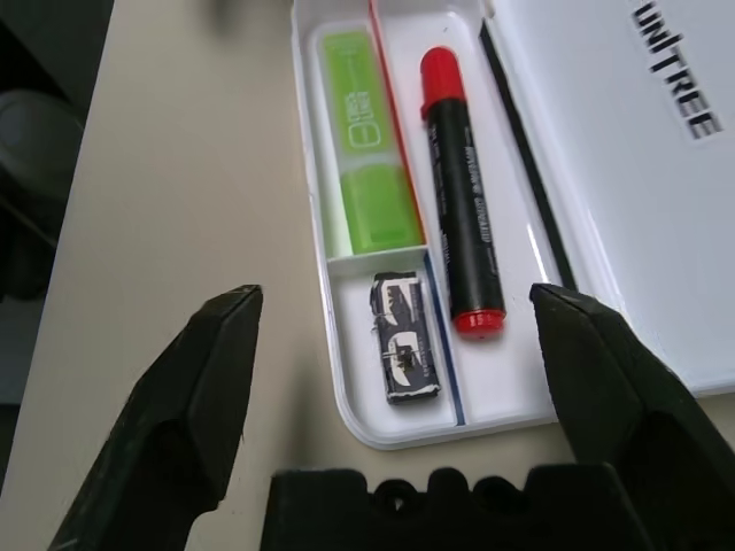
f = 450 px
Now determine: the spot at (614, 30) or the spot at (712, 241), which is farther from the camera?
[1] the spot at (712, 241) [2] the spot at (614, 30)
[2] the spot at (614, 30)
Is the spot at (526, 254) nearer to the camera than the spot at (316, 450), or the other way round?
[1] the spot at (316, 450) [2] the spot at (526, 254)
[1] the spot at (316, 450)
Do you think the spot at (515, 450) or the spot at (505, 214) is closer to the camera?
[1] the spot at (515, 450) [2] the spot at (505, 214)
[1] the spot at (515, 450)
depth from camera for the spot at (32, 115)
[1] 163 mm [2] 331 mm [3] 470 mm [4] 232 mm
[2] 331 mm
How far would I have to move to get from the spot at (505, 214) to the spot at (316, 450) in a straight line?
[1] 110 mm [2] 803 mm [3] 214 mm [4] 414 mm
[1] 110 mm
Taking depth into account, what's the distance between the spot at (712, 241) and the spot at (526, 254)?
[1] 26 mm [2] 38 mm [3] 56 mm
[3] 56 mm
